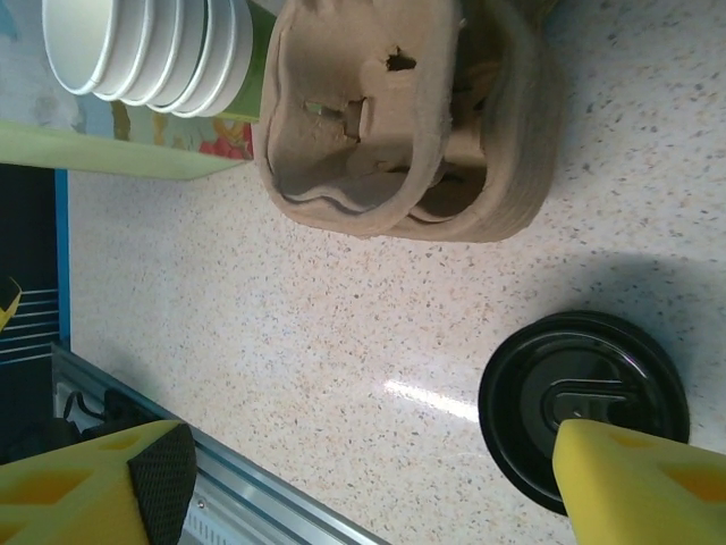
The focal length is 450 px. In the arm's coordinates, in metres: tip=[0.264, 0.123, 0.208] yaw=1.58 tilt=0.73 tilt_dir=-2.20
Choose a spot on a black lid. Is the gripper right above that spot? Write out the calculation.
Black lid: at (575, 363)
Spot straight below the gripper: (552, 334)
Error right in the picture ≈ 0.009 m
Error up in the picture ≈ -0.015 m
Picture right, in the arm's axes = (cos(yaw), sin(yaw)) = (cos(1.58), sin(1.58)) = (-0.009, 1.000)
Picture up, in the arm's axes = (-sin(yaw), cos(yaw)) = (-1.000, -0.009)
Move = error right × picture right + error up × picture up = 0.009 × (-0.009, 1.000) + (-0.015) × (-1.000, -0.009) = (0.015, 0.009) m
Target = tip + move = (0.264, 0.123) + (0.015, 0.009) = (0.279, 0.132) m
Length of the move = √(0.015² + 0.009²) = 0.017 m
Lined up (within 0.02 m)? 0.017 < 0.02, so yes
